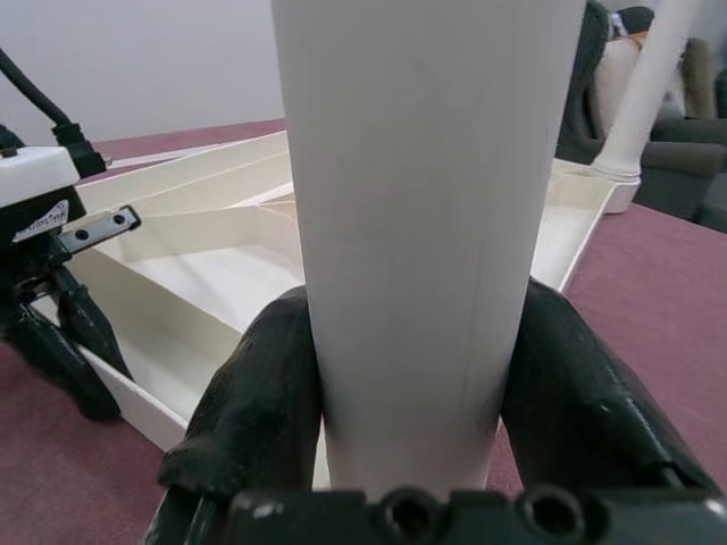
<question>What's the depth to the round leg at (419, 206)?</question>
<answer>0.057 metres</answer>
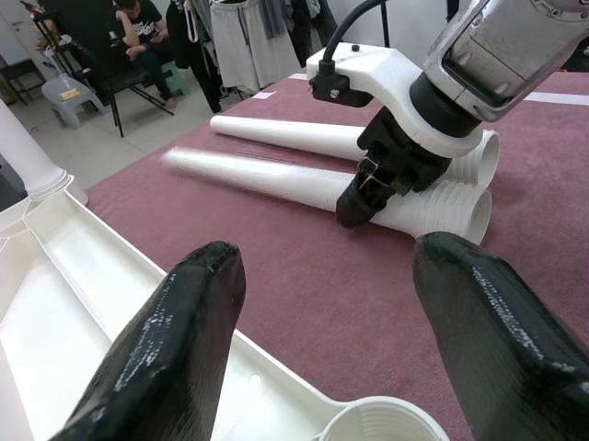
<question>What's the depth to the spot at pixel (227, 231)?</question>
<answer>0.363 metres</answer>
